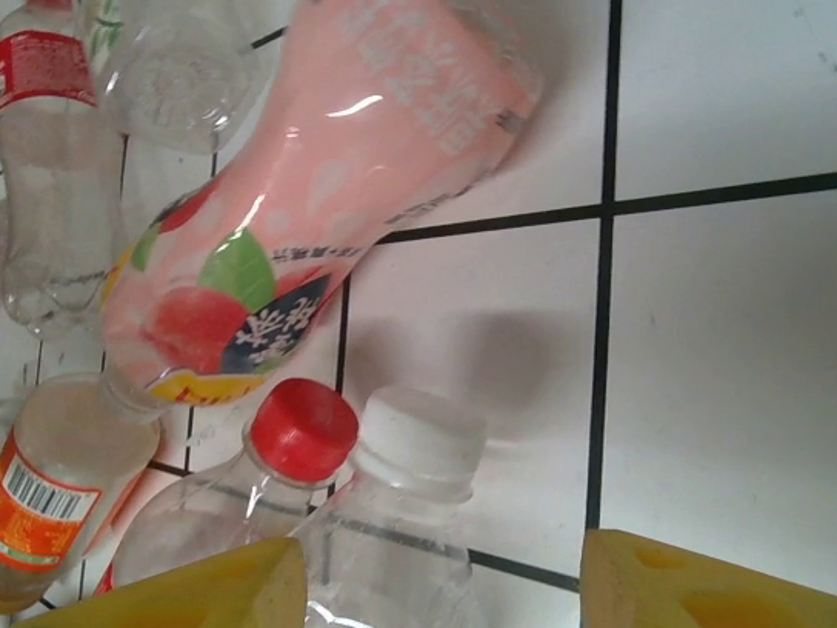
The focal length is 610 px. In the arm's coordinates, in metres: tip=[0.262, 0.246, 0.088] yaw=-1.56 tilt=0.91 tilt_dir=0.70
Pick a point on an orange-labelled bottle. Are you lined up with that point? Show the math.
Orange-labelled bottle: pixel (51, 497)
Spot straight below the gripper: (636, 521)
Gap right in the picture ≈ -0.232 m
Gap up in the picture ≈ 0.002 m
Picture right, in the arm's axes = (cos(yaw), sin(yaw)) = (cos(-1.56), sin(-1.56)) = (0.011, -1.000)
Picture up, in the arm's axes = (-sin(yaw), cos(yaw)) = (1.000, 0.011)
Move = gap right × picture right + gap up × picture up = -0.232 × (0.011, -1.000) + 0.002 × (1.000, 0.011) = (-0.001, 0.232) m
Target = tip + move = (0.262, 0.246) + (-0.001, 0.232) = (0.261, 0.478) m
Length of the move = √((-0.001)² + 0.232²) = 0.232 m
Lined up (within 0.02 m)? 0.232 ≥ 0.02, so no
